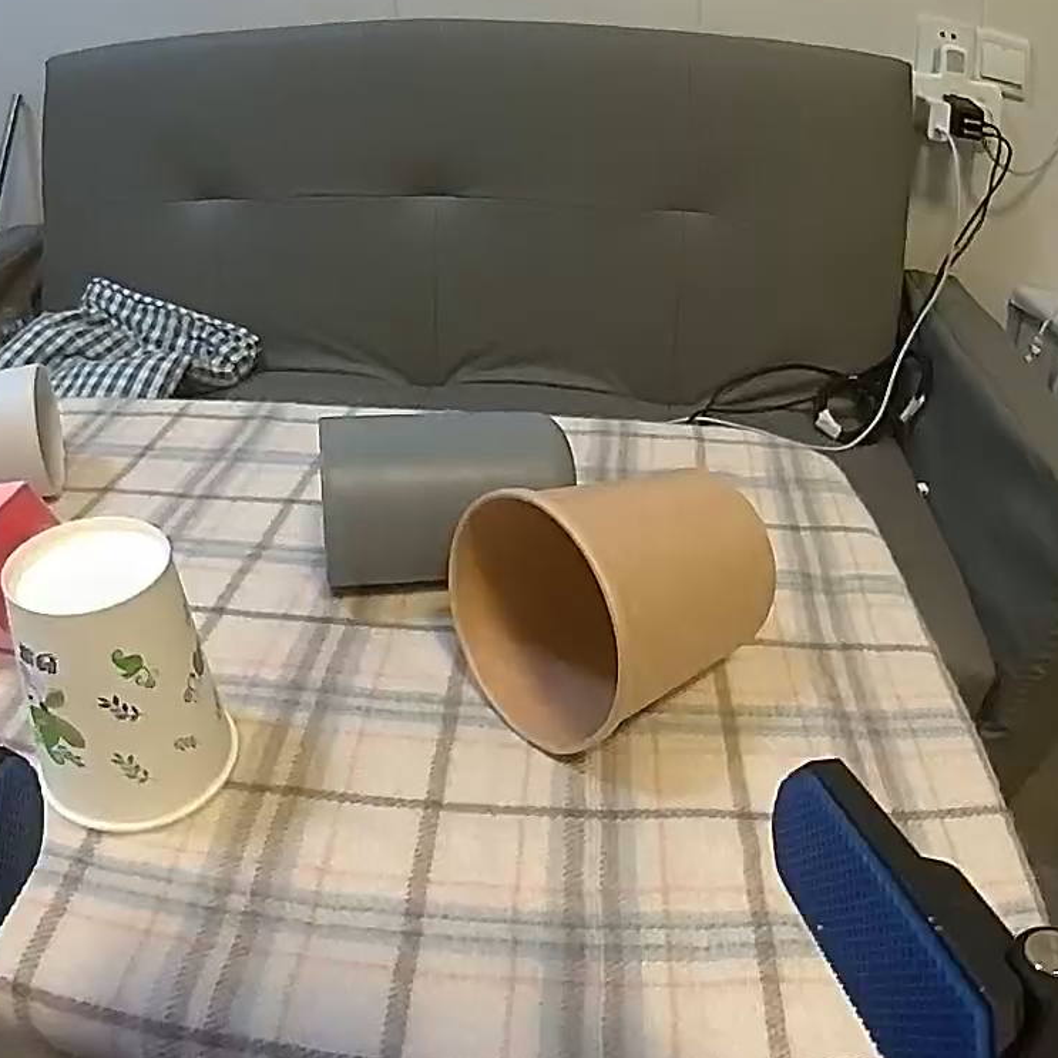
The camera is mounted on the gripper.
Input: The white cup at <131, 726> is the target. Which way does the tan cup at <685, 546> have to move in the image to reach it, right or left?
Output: left
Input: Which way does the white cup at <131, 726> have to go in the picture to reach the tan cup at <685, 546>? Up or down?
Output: up
